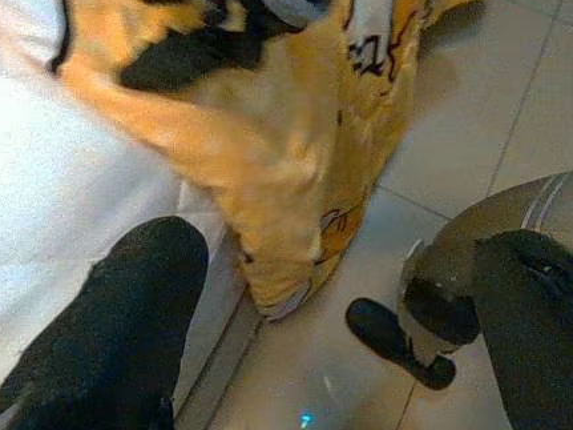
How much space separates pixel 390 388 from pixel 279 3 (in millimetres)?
690

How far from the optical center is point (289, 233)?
0.42 meters

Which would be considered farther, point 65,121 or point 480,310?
point 65,121

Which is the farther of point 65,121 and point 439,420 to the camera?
point 439,420

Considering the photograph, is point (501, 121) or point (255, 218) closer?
point (255, 218)

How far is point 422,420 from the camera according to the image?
796 mm

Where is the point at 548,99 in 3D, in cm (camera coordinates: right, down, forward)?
(48.4, -21.3, 100.1)

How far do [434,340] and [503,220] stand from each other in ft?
0.72

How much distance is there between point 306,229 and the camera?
0.45 meters

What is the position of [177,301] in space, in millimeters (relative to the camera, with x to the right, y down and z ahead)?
(-17, 14, 87)

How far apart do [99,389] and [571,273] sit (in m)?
0.07

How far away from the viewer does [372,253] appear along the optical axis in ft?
2.88

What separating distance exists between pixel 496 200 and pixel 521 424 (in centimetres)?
35.4

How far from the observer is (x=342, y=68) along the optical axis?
42.7 cm

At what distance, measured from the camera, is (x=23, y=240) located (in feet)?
0.88

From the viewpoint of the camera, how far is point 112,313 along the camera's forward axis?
0.07 meters

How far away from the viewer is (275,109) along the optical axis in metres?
0.36
